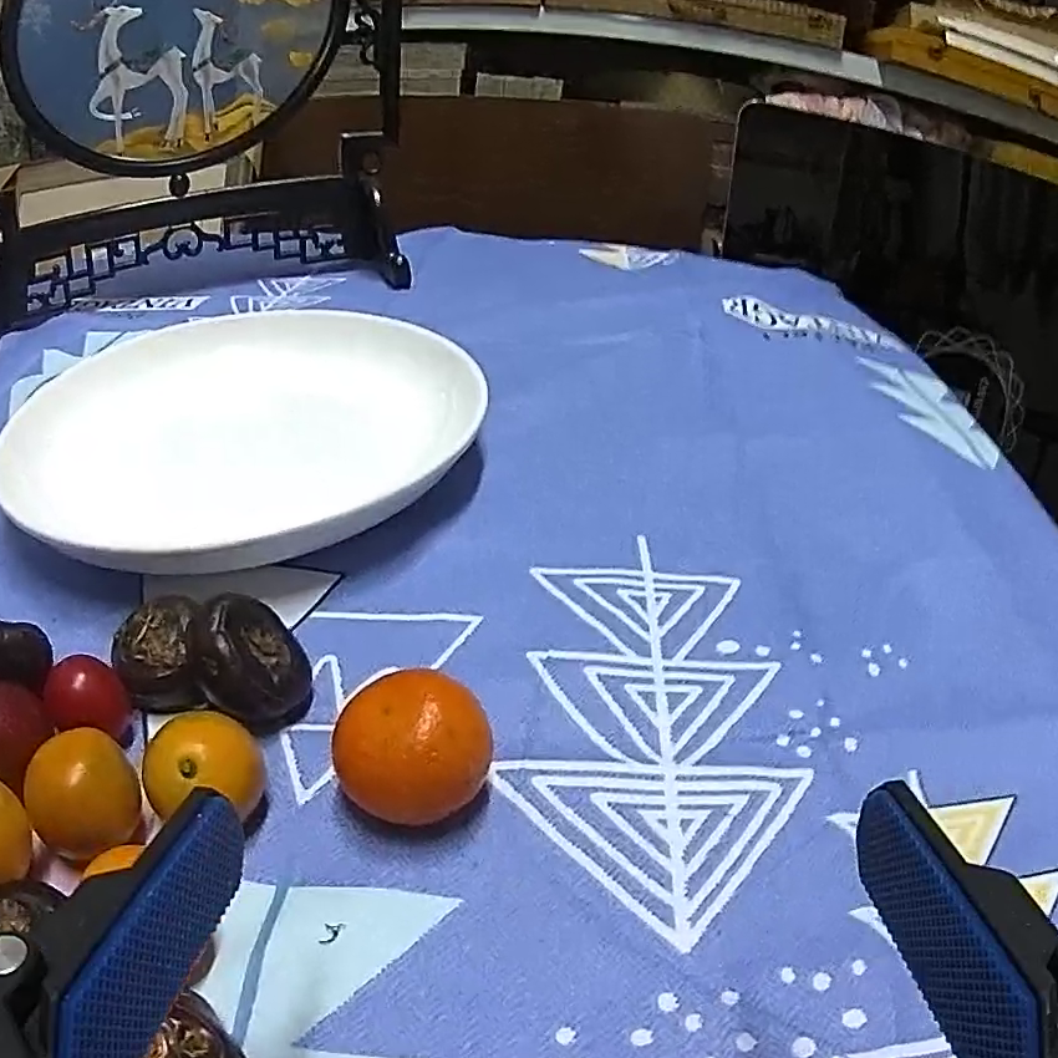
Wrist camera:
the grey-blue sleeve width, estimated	grey-blue sleeve not found
framed deer screen (x, y)	[169, 20]
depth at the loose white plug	not in this picture
the lone orange grip opening	45 mm
